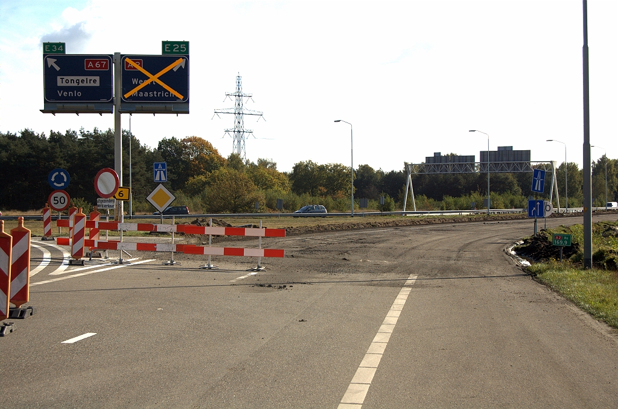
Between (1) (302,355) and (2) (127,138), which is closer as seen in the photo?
(1) (302,355)

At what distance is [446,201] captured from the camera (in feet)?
249

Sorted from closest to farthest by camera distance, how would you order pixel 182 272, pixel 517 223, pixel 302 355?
pixel 302 355 → pixel 182 272 → pixel 517 223

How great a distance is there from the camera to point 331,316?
864 cm

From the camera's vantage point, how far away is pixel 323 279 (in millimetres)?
13297

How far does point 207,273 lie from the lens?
1409 cm

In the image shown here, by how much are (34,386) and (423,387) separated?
12.8 ft

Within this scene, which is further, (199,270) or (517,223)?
(517,223)

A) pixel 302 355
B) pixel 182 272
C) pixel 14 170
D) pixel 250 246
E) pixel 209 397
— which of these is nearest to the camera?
pixel 209 397

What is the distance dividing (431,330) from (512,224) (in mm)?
41094

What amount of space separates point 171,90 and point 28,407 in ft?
82.2

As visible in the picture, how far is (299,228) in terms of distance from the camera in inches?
1384

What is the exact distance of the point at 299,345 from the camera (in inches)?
265

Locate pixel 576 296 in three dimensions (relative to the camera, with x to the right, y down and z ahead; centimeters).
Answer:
(556, 192, 1067)

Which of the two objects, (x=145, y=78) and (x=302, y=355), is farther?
(x=145, y=78)

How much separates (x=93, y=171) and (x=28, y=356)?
6539 cm

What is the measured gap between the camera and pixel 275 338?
23.3 ft

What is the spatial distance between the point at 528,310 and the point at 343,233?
23.5 metres

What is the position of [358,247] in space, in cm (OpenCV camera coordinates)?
(220, 193, 2294)

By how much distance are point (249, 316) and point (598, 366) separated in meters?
5.09

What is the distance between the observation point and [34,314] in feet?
27.0

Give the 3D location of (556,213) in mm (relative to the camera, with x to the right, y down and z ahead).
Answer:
(29804, 1125, 61688)

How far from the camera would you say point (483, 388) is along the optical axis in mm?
5246
